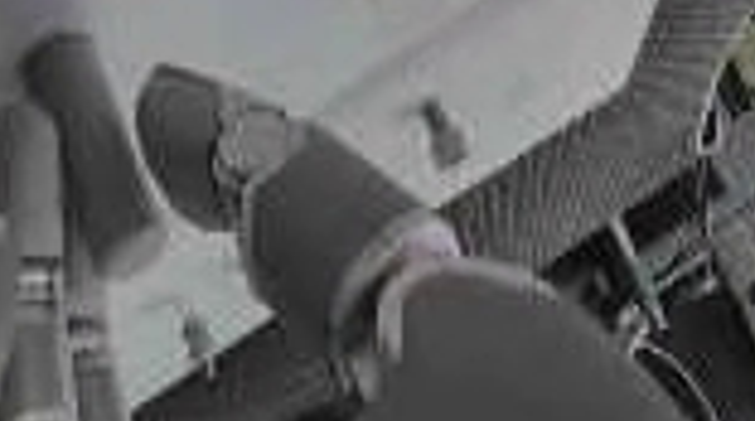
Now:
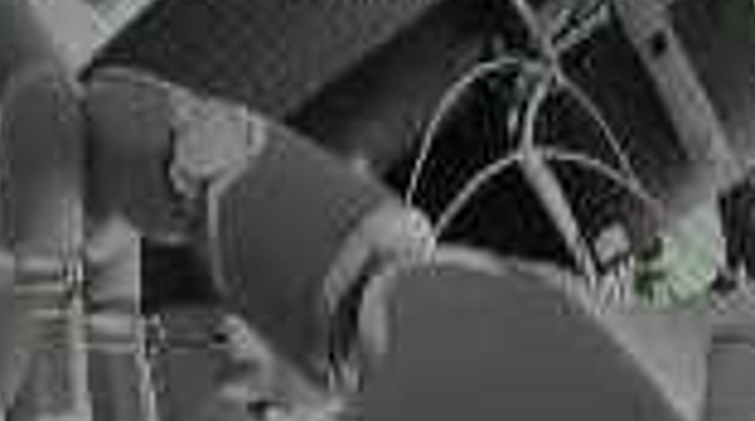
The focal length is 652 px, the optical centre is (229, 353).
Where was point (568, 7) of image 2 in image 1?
[673, 249]
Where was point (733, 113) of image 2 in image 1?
out of view
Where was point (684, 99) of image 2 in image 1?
out of view
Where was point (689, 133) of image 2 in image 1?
out of view
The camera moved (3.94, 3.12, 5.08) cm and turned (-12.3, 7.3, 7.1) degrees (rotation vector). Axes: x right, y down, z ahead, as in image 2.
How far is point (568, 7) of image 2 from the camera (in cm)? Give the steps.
In image 1: (673, 249)
Lens distortion: too large to triangulate
Estimated depth ~ 111.2 cm
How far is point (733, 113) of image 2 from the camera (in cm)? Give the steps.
In image 1: out of view, so can't triangulate
Estimated depth ~ 102.0 cm
